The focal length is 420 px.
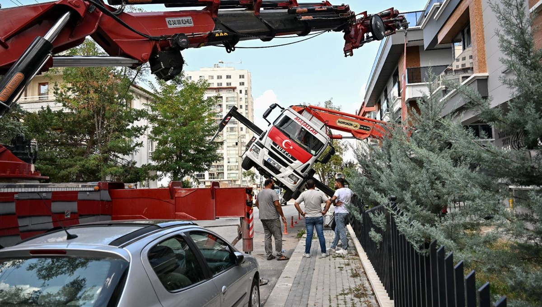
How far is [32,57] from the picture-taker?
5.56 metres

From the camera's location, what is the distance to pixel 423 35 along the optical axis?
1955cm

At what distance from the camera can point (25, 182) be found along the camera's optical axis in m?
7.28

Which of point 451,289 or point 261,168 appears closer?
point 451,289

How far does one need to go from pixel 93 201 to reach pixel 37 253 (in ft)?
15.2

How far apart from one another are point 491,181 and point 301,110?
12430 mm

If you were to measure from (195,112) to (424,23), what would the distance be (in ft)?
46.5

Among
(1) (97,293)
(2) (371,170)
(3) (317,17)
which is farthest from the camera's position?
(2) (371,170)

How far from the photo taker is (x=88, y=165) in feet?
79.4

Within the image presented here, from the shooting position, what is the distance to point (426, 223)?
16.4 feet

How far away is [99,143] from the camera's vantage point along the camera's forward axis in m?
25.8

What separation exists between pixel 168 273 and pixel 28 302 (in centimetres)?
100

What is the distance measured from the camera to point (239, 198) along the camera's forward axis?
830 cm

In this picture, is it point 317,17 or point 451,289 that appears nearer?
point 451,289

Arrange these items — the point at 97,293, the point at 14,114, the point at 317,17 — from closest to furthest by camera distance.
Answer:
the point at 97,293, the point at 317,17, the point at 14,114

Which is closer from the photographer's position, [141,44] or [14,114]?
[141,44]

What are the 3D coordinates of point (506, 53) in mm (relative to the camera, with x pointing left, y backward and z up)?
(-1733, -3084, 738)

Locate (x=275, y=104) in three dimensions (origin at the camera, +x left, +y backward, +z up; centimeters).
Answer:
(-17, -1530, 179)

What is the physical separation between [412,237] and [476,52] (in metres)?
11.3

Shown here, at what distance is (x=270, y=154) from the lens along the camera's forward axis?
49.5 feet

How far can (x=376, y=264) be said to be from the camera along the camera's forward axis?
7520 mm

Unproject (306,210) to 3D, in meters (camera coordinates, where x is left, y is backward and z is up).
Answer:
(-0.85, -9.98, -1.36)

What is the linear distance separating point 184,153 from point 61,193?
1900cm
